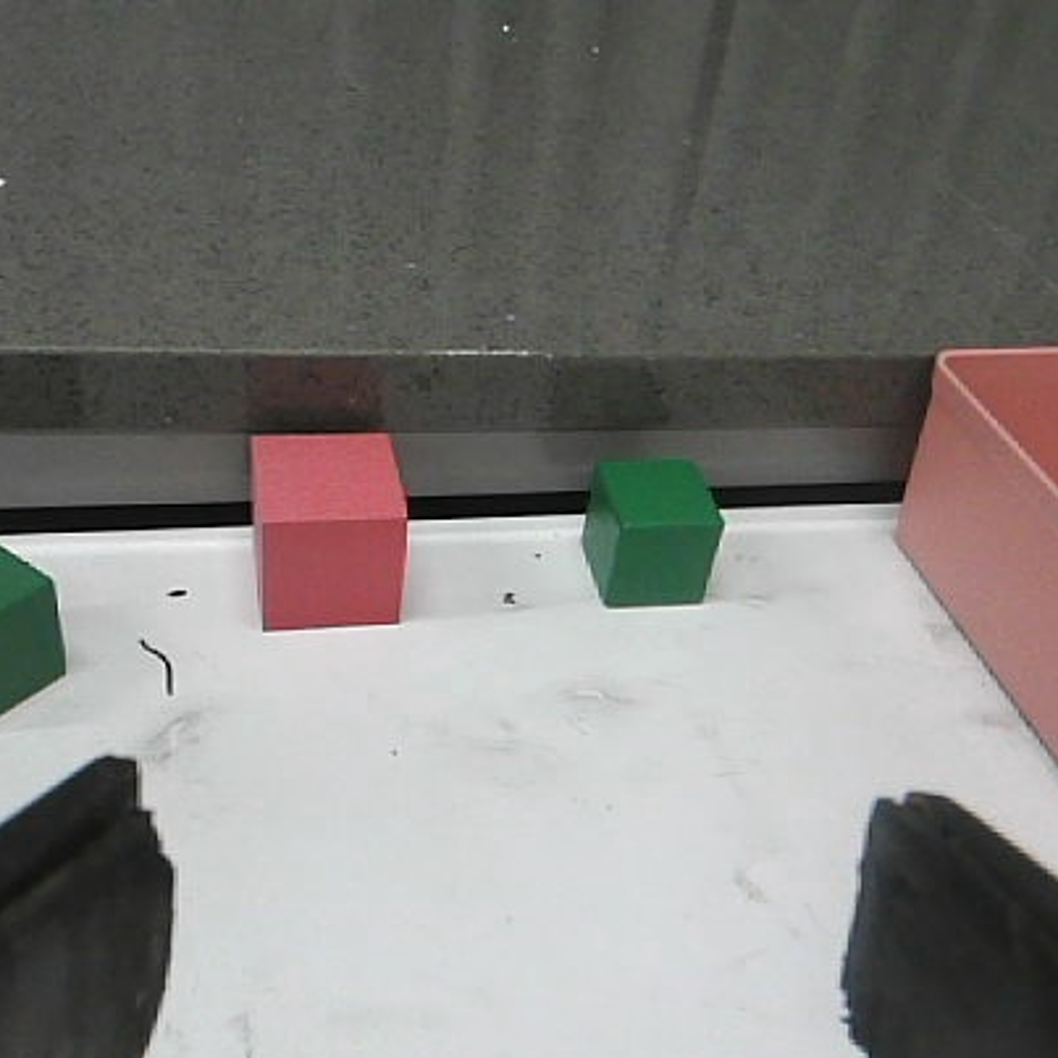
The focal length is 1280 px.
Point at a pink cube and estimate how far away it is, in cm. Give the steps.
Pixel: (329, 492)
Opposite edges: (327, 437), (333, 624)
Apparent size = sqrt((333 - 327)**2 + (624 - 437)**2) = 187 px
Physical size ~ 8.0 cm
Depth = focal length * physical size / apparent size = 1280 * 8.0 / 187 = 54.8 cm
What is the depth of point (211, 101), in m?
0.735
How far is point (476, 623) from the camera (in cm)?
57.2
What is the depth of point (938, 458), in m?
0.608
